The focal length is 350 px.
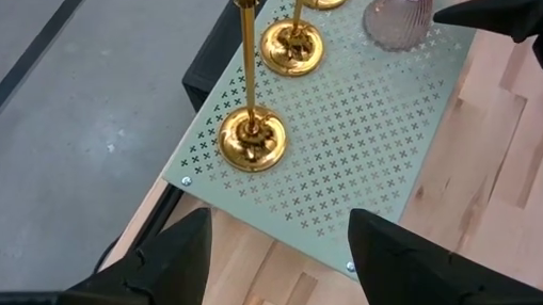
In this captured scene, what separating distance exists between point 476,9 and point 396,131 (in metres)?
0.121

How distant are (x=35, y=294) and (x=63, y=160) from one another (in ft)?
4.916

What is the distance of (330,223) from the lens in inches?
12.66

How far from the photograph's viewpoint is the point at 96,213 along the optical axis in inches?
49.19

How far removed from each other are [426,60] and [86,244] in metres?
1.271

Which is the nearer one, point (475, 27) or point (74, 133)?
point (475, 27)

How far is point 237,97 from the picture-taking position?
0.354 metres

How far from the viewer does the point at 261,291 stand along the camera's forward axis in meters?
0.429

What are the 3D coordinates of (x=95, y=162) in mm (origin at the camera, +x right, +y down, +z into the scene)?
(-687, 40, 1303)

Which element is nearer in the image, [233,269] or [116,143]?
[233,269]

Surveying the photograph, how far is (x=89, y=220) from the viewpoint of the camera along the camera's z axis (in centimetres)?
124.3

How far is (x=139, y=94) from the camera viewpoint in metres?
1.383

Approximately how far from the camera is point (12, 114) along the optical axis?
4.442 ft

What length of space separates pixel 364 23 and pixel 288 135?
6.05 inches

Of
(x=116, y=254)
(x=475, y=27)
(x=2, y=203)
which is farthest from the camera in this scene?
(x=2, y=203)

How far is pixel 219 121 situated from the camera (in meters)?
0.348

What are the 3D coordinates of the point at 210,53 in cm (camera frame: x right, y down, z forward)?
(-18.7, -30.0, 105.2)

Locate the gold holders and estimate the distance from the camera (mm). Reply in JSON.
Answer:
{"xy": [253, 139], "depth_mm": 326}
